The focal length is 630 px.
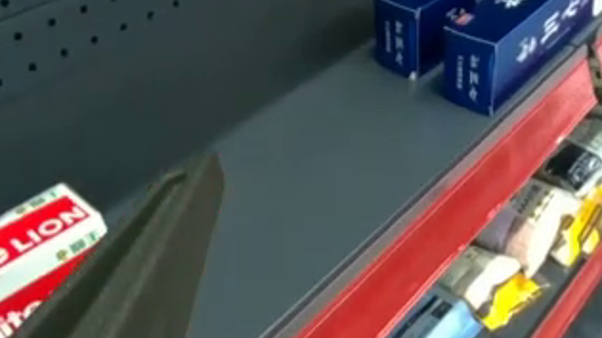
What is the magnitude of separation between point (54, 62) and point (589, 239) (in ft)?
2.21

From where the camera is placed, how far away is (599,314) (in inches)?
46.64

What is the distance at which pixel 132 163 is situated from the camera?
422 mm

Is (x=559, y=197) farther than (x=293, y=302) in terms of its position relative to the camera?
Yes

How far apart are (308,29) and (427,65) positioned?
0.13 metres

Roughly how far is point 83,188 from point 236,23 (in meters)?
0.22

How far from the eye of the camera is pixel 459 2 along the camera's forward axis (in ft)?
1.44

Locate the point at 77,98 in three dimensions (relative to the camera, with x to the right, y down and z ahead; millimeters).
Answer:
(-160, -50, 505)

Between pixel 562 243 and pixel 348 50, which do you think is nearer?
pixel 348 50

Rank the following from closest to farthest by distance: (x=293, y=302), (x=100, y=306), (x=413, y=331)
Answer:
1. (x=100, y=306)
2. (x=293, y=302)
3. (x=413, y=331)

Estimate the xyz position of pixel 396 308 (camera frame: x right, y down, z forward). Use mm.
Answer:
(51, 75, 333)

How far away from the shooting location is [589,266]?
82.0 centimetres

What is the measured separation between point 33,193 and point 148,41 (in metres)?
0.19

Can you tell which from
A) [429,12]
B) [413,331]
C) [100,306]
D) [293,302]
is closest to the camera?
[100,306]

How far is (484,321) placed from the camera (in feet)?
2.48

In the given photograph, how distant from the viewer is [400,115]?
40.9cm

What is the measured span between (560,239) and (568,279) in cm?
5.5

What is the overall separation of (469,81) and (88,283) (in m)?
0.33

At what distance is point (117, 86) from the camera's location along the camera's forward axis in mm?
508

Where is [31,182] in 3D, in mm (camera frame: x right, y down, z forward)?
(-164, 10, 432)

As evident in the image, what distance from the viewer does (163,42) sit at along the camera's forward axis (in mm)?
560

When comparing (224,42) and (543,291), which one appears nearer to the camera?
(224,42)

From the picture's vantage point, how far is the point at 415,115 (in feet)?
1.33
